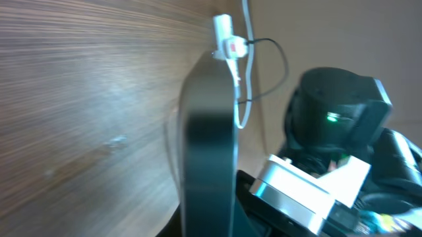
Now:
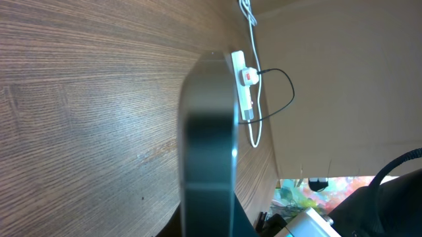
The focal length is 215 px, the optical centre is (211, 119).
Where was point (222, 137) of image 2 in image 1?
on the gripper
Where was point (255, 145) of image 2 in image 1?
[241, 126]
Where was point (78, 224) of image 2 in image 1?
out of view
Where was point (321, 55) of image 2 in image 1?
[323, 23]
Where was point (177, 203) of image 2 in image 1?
[125, 219]
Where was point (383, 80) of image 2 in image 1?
[390, 54]
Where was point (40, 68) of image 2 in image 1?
out of view
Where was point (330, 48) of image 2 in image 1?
[334, 14]
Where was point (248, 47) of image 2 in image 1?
[238, 7]
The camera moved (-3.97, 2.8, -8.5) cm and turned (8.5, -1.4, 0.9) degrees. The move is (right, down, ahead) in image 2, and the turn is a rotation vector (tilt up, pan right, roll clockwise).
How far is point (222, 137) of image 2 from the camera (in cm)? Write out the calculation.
Match in image 1: it moves with the camera, so can't triangulate
Estimated depth ≈ 5.3 cm
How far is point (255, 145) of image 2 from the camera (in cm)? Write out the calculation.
Match in image 1: (241, 126)
Lens distortion: small
With the camera's turn undone = (241, 126) rotated by (-8.5, 1.4, -0.9) degrees = (247, 158)
Parallax in y = 158 - 145 = 13 px
Pixels from centre = 158 - 119 = 39 px
Depth = (focal length · move down - pixels from centre · move ahead) / parallax = (215 · 2.8 - 39 · (-8.5)) / 13 = (602 - (-331.5)) / 13 = 933.5 / 13 = 71.8 cm
